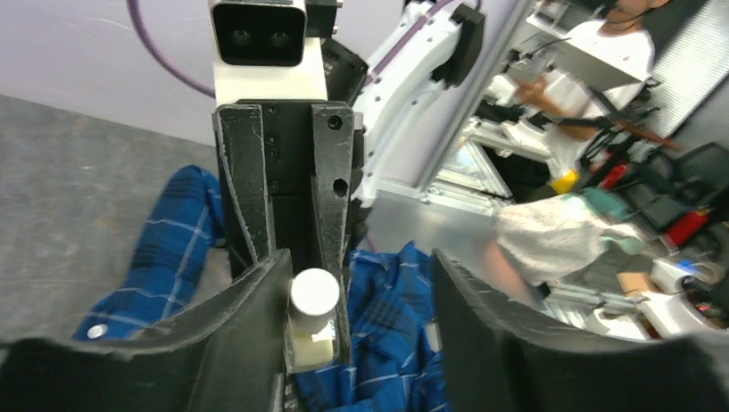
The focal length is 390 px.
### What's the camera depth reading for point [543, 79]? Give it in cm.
133 centimetres

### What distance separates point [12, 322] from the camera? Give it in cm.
40 centimetres

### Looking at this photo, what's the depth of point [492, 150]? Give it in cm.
141 centimetres

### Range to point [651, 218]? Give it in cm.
366 centimetres

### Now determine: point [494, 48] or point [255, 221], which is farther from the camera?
point [494, 48]

